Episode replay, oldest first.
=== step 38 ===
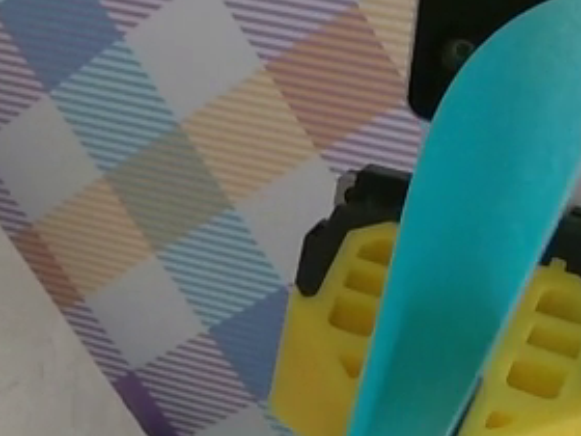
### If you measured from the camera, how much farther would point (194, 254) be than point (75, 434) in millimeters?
139

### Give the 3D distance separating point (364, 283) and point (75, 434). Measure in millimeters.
482

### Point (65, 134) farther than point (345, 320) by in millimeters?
544

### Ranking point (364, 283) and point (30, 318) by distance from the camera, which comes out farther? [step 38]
point (30, 318)

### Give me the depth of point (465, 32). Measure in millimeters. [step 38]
208

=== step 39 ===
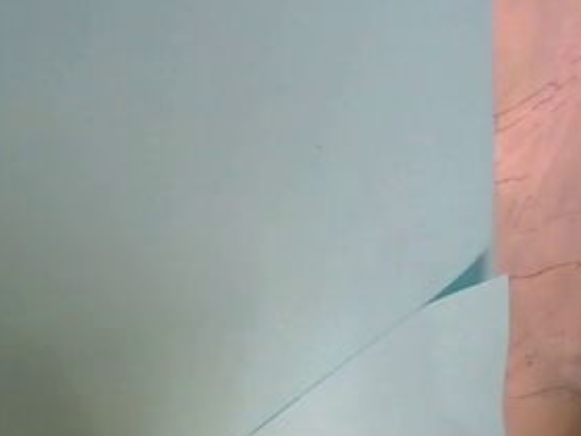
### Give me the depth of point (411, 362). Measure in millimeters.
112

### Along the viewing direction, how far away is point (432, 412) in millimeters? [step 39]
118

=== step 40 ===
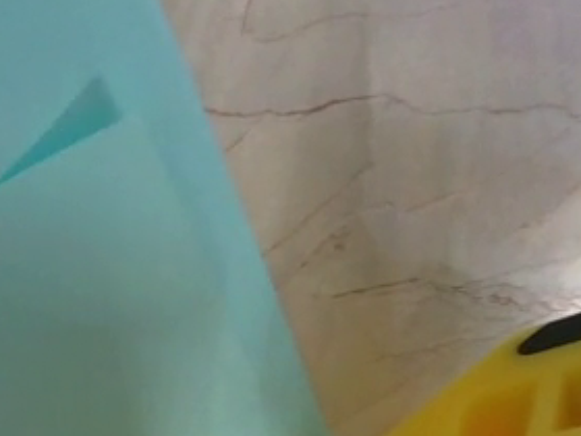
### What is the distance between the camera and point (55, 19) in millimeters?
64

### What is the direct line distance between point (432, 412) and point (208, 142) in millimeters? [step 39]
61

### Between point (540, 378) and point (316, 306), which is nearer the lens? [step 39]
point (316, 306)

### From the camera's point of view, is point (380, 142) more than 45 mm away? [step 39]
yes

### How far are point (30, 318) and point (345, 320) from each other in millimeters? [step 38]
509

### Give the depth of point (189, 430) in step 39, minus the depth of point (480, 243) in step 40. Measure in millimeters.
-37

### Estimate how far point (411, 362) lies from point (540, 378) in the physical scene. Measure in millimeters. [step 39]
44

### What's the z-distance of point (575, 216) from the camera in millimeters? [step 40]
144

